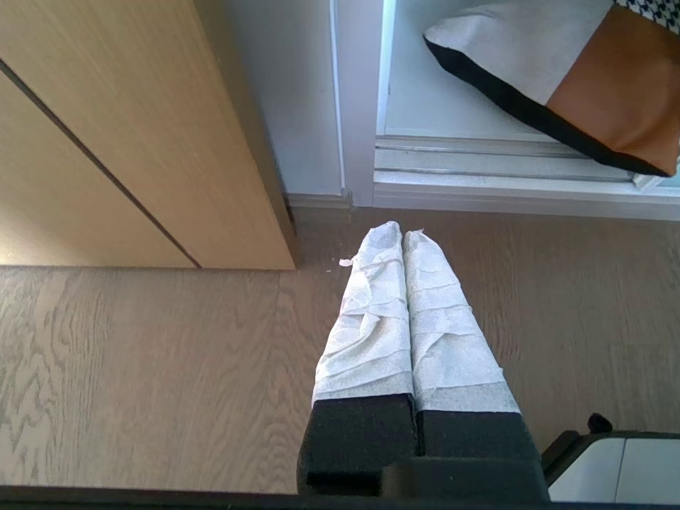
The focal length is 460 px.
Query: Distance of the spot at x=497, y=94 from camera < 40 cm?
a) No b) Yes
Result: a
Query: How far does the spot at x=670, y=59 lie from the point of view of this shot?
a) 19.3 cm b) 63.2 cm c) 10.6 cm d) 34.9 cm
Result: b
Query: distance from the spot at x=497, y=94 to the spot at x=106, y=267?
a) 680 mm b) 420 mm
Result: a
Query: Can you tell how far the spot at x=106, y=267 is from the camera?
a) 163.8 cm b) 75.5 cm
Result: b
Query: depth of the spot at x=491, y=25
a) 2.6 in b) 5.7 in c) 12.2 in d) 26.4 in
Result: d
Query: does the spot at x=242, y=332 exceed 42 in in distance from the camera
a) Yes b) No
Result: b
